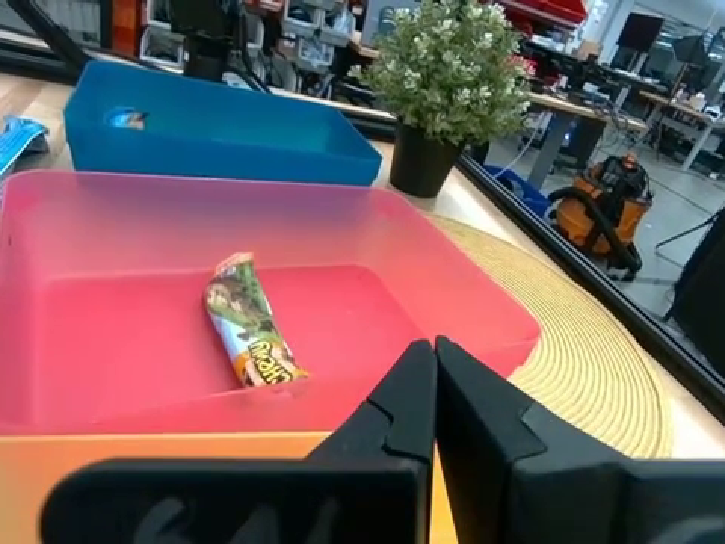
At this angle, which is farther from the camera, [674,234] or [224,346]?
[674,234]

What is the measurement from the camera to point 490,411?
0.070 m

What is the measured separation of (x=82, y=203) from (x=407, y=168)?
35.2 centimetres

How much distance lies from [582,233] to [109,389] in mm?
2637

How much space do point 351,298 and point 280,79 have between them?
6.424 feet

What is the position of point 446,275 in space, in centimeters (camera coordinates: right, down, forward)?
(5.7, 0.3, 32.7)

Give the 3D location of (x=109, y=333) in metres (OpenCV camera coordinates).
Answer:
(-0.137, 0.033, 0.271)

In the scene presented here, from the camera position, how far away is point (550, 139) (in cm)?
288.8

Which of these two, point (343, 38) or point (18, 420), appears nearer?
point (18, 420)

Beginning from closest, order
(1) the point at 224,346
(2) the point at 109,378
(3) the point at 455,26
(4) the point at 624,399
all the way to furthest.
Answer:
(2) the point at 109,378 < (1) the point at 224,346 < (4) the point at 624,399 < (3) the point at 455,26

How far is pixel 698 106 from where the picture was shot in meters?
4.136

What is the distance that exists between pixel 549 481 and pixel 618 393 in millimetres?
341

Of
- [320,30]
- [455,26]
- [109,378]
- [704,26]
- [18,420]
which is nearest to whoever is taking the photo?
[18,420]

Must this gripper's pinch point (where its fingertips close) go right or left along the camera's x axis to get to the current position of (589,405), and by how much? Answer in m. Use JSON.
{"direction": "right", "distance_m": 0.137}

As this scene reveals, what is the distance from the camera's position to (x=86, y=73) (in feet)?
1.442

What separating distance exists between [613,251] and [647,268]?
37.4 centimetres

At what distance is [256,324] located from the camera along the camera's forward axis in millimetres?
277

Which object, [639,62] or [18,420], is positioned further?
[639,62]

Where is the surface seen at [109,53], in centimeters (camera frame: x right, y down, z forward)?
(-36.2, -31.3, 71.1)

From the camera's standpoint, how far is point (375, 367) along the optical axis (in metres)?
0.299

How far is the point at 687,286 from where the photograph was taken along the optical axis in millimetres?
2173

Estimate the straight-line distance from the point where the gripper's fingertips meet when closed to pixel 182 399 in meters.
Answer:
0.176

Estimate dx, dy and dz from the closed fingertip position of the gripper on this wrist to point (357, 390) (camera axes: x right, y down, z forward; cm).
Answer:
(-1.7, 3.2, 10.0)

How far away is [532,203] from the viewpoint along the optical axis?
2630mm

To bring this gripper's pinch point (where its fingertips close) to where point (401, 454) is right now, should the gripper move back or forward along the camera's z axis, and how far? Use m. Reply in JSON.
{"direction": "back", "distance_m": 0.050}

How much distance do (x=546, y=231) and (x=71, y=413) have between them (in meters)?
0.480

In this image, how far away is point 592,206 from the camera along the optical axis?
2425mm
